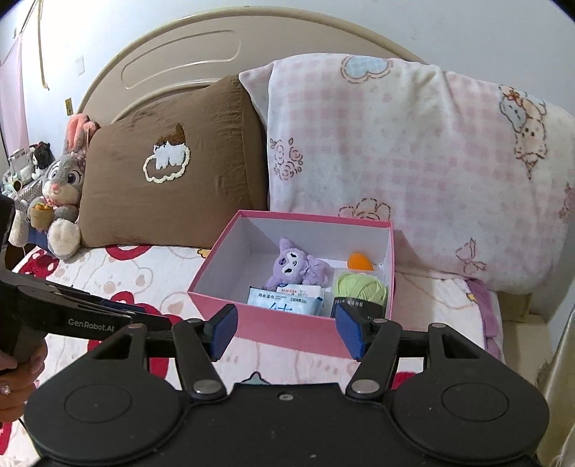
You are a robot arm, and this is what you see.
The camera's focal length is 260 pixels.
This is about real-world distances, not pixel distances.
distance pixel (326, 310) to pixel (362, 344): 35.5 centimetres
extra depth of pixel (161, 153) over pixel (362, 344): 41.5 centimetres
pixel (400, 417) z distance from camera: 4.4 centimetres
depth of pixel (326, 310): 44.0 centimetres
